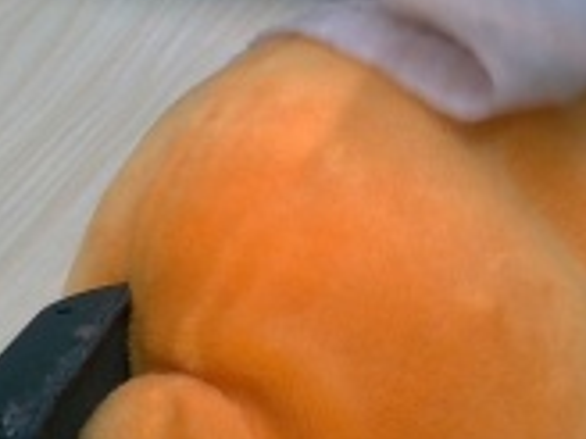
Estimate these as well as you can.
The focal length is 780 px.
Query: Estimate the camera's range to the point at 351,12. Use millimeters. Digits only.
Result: 100
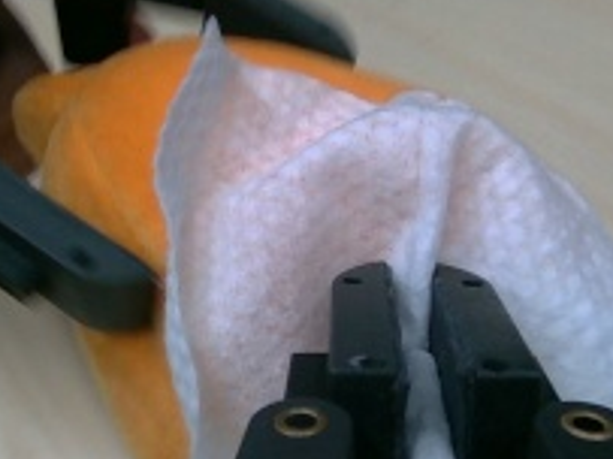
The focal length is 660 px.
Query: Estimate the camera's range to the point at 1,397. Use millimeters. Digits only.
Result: 222
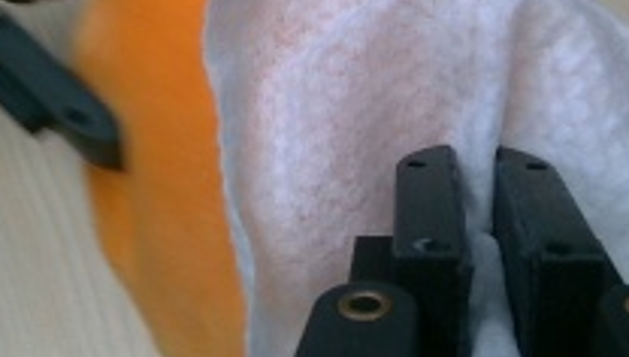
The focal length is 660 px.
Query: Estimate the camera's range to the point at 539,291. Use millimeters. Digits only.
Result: 72
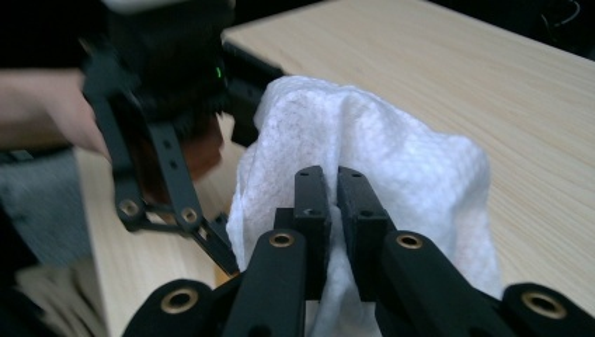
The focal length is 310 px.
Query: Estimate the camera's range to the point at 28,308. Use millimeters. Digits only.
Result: 298
